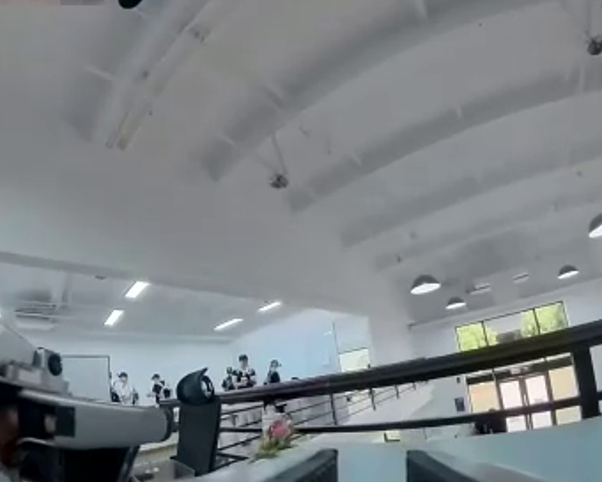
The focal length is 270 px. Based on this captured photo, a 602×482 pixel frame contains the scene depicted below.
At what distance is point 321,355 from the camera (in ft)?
18.008

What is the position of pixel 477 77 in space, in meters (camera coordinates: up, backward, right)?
(1.985, -2.538, 1.808)

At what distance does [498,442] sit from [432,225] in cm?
507.9

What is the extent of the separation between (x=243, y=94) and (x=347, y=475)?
121.27 inches

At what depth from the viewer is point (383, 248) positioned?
575.9 centimetres

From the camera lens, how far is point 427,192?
14.232ft

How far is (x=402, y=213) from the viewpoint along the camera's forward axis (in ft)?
15.649

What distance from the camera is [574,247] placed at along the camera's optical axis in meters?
4.074

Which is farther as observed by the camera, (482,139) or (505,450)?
(482,139)

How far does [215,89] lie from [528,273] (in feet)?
21.615

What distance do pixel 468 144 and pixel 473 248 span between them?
2940mm

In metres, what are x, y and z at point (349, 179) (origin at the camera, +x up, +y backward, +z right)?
(0.905, -3.962, 0.680)

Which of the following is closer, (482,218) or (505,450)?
(505,450)

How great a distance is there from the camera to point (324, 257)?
5257 mm

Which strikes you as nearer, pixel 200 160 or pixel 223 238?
pixel 200 160

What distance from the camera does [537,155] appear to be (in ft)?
10.870

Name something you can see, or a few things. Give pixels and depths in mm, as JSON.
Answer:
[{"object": "flower pot", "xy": [275, 435], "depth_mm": 658}]

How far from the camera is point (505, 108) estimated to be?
2.733 meters
